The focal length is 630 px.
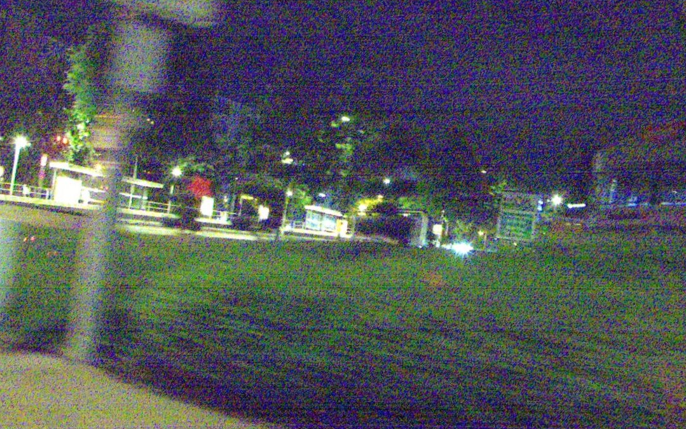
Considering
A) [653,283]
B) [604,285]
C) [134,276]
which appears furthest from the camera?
[134,276]

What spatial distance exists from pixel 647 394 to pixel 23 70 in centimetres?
8685

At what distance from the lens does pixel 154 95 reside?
5.68 m

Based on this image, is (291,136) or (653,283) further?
(291,136)

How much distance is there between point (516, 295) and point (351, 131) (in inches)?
1729

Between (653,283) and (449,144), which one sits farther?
(449,144)

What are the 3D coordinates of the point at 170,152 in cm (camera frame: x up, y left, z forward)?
(300, 865, 3085)

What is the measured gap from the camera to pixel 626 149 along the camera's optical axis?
52.8 metres

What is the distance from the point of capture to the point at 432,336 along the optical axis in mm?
4422

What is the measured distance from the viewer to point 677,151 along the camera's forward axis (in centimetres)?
4774

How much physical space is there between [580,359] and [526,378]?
1.28 feet

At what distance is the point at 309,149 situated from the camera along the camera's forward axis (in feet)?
133

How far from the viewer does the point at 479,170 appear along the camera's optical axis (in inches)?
2641

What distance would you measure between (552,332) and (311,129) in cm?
3860

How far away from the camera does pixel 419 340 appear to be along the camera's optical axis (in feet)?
14.6

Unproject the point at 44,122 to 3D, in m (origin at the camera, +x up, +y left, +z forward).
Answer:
(8.88, 29.93, 60.80)

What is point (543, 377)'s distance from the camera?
405 centimetres

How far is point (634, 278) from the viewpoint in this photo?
584 centimetres

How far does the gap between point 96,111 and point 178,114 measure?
3844 mm

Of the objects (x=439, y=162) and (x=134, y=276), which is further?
(x=439, y=162)

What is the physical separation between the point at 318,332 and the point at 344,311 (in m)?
0.29

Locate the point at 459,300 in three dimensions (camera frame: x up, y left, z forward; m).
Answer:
(-0.62, -0.85, 4.72)

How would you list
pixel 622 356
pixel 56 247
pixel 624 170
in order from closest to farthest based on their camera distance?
pixel 622 356, pixel 56 247, pixel 624 170
